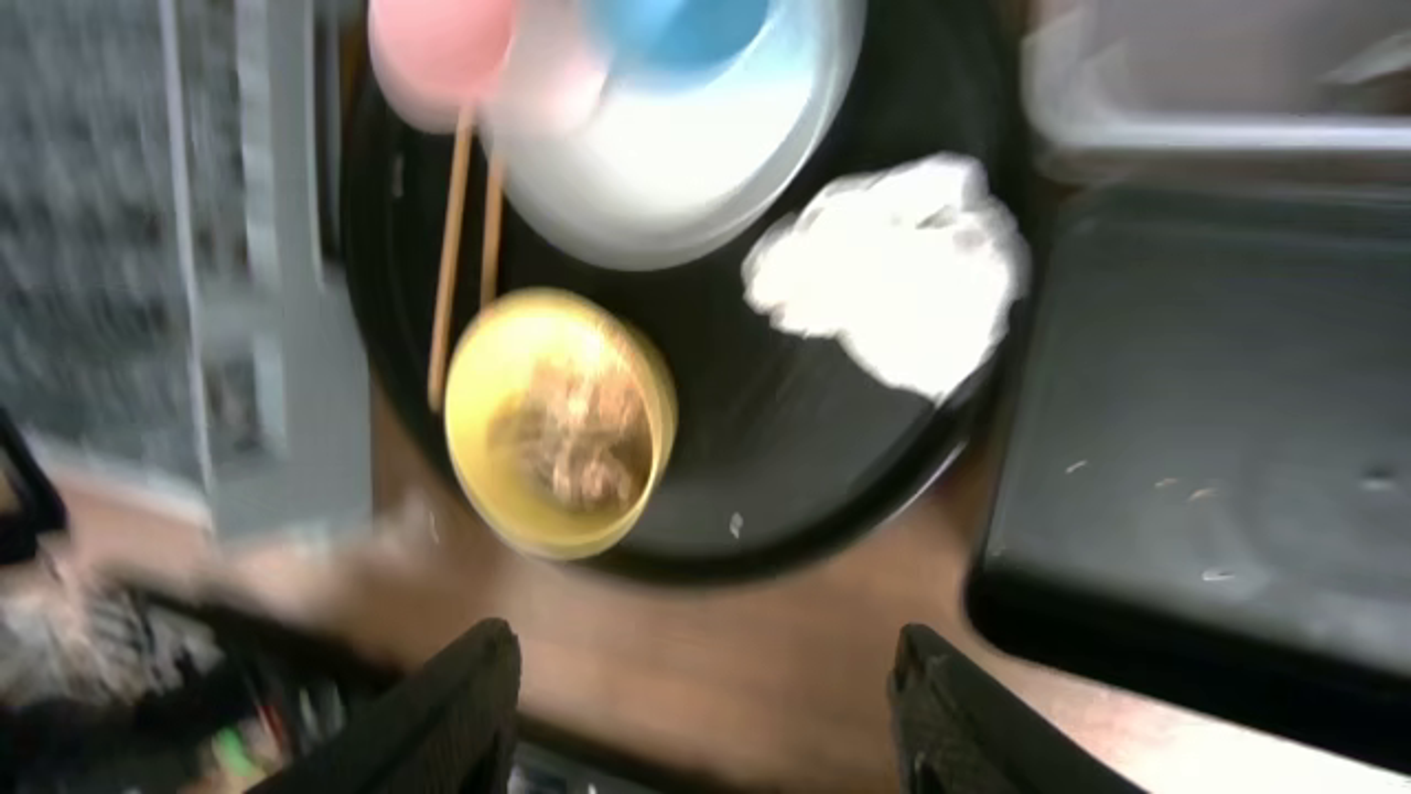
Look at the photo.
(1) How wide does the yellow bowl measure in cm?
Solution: Around 11.7 cm.
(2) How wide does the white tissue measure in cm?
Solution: Around 9.2 cm.
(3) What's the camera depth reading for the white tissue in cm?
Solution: Around 28.9 cm.
